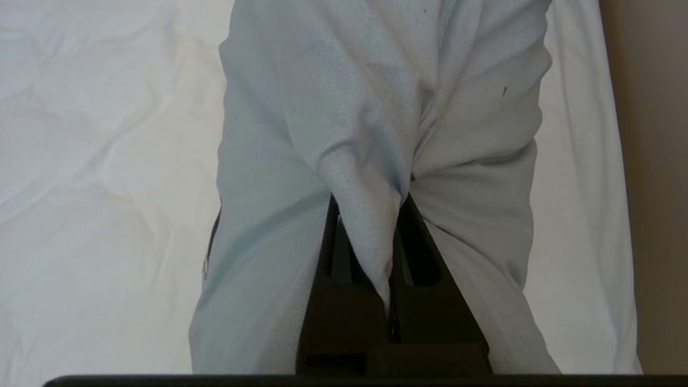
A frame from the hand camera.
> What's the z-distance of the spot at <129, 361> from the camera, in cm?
40.2 centimeters
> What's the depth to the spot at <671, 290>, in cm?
42.9 centimeters
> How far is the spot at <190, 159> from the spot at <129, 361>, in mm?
263 millimeters
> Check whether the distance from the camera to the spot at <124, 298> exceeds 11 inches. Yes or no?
yes
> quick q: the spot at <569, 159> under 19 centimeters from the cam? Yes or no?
no
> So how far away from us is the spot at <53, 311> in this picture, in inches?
16.8 inches
